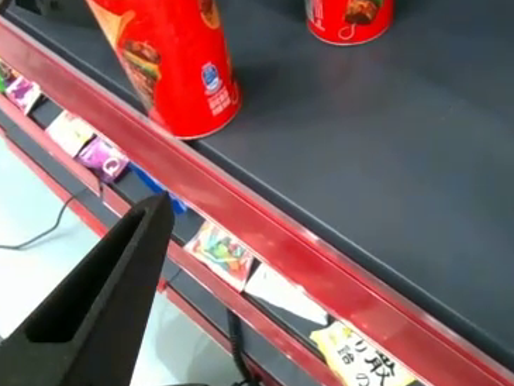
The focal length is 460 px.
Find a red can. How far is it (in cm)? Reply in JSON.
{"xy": [152, 6], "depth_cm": 22.3}
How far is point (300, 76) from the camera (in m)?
0.328
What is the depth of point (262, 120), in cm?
30.8
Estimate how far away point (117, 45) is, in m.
0.246
